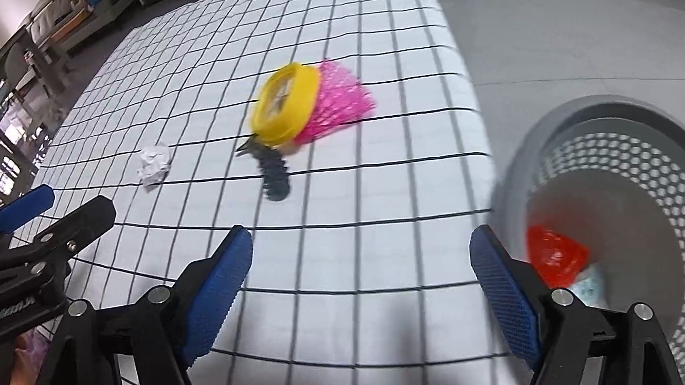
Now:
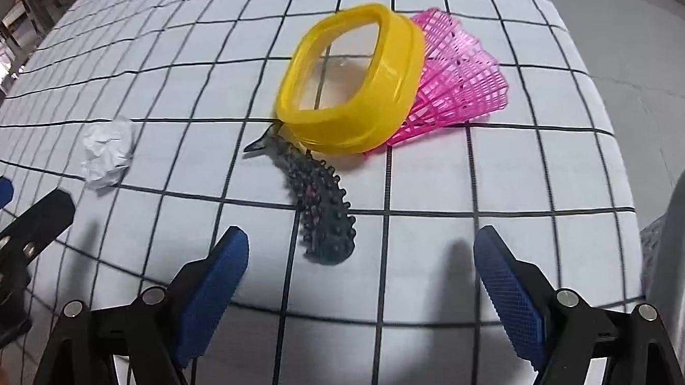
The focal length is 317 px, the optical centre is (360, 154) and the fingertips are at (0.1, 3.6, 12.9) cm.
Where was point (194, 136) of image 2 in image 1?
[208, 149]
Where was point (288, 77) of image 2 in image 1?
[257, 110]
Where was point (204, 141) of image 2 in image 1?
[214, 151]
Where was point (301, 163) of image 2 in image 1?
[264, 152]
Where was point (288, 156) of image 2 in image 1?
[261, 152]
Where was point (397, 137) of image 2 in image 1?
[312, 133]
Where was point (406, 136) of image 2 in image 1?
[317, 132]
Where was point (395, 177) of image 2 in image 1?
[315, 153]
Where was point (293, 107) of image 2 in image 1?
[259, 124]
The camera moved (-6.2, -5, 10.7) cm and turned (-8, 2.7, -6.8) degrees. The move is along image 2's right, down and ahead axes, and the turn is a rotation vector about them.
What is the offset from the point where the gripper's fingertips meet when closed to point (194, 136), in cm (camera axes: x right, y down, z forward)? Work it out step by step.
In image 1: (208, 149)
Lens distortion: noticeable, but triangulation still works here
Without the rotation = (208, 149) rotated by (8, -2.7, 6.8) degrees = (191, 84)
Disparity in y = 84 - 136 = -52 px
Pixels from centre = 84 - 154 = -70 px
Depth = (focal length * move down - pixels from centre * move ahead) / disparity = (317 * (-5) - (-70) * 10.7) / (-52) = (-1585 - (-749)) / (-52) = -836 / (-52) = 16.1 cm
Right of the camera ~ -9.4 cm
Down from the camera ~ -1.0 cm
From the fingertips = (right, down, depth) - fingertips = (-9.4, -1.0, 16.1) - (0.1, 3.6, 12.9) = (-9.5, -4.6, 3.2) cm
Is that point where the fingertips would close? no
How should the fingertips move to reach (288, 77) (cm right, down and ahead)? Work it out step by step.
In image 1: (257, 110)
Lens distortion: too large to triangulate
Depth by eye ~ 14.8 cm
Right of the camera ~ -3.5 cm
Down from the camera ~ -3.7 cm
From the fingertips = (right, down, depth) - fingertips = (-3.5, -3.7, 14.8) - (0.1, 3.6, 12.9) = (-3.6, -7.3, 1.9) cm
Is that point where the fingertips would close? no
